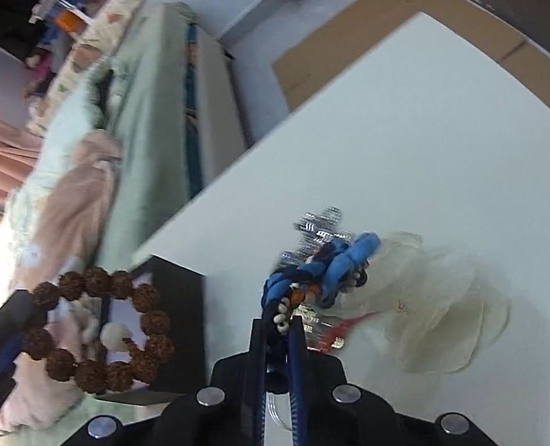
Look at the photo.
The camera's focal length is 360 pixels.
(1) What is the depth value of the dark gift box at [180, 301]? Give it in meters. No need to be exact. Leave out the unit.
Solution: 0.29
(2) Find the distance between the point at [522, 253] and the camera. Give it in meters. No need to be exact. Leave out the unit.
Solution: 0.15
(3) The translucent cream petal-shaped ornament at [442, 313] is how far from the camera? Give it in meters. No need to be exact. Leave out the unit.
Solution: 0.17
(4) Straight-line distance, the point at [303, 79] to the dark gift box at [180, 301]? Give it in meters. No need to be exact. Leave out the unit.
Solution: 1.04
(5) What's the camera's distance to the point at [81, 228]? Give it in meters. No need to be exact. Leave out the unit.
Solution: 0.58
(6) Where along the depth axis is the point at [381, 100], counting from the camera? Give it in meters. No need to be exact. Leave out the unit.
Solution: 0.26
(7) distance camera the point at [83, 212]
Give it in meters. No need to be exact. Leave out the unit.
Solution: 0.61
